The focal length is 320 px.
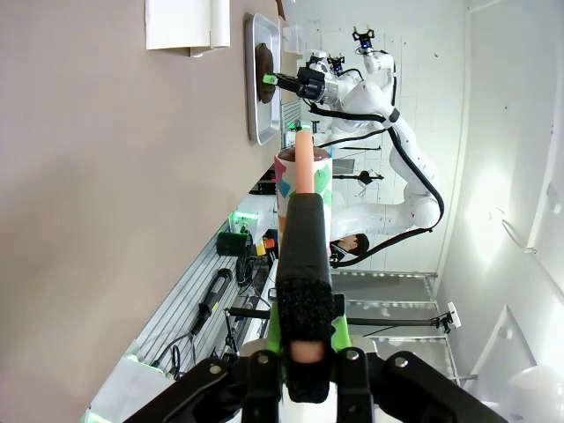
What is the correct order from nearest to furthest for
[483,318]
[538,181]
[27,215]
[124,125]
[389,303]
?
[27,215] < [124,125] < [538,181] < [483,318] < [389,303]

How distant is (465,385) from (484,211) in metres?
1.861

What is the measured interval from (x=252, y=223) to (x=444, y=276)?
11.946 feet

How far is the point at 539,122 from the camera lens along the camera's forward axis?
179.9cm

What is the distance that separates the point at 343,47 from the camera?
334.2 centimetres

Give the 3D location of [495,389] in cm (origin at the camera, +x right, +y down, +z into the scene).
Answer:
(189.2, 153.2, 207.7)

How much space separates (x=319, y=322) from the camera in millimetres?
105

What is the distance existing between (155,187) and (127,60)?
0.547ft

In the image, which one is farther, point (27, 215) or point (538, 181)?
point (538, 181)

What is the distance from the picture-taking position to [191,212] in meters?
0.505

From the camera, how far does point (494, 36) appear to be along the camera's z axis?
227.6 centimetres

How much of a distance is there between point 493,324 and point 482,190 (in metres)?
1.380

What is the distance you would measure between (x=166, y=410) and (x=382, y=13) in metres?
4.003

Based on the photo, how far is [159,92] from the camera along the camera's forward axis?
0.382 metres

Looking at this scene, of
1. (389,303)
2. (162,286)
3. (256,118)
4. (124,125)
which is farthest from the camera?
(389,303)

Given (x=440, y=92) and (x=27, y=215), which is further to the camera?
(x=440, y=92)

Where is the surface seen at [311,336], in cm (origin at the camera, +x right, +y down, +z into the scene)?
(1.0, 4.2, 10.5)

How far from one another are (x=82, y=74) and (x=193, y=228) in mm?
316

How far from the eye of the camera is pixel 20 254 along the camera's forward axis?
19.1 centimetres

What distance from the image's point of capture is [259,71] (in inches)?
31.49

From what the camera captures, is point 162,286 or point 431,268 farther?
point 431,268

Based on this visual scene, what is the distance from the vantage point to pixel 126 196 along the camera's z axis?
335 mm

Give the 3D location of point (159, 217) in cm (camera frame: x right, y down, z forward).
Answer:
(-16.5, 0.1, 40.7)
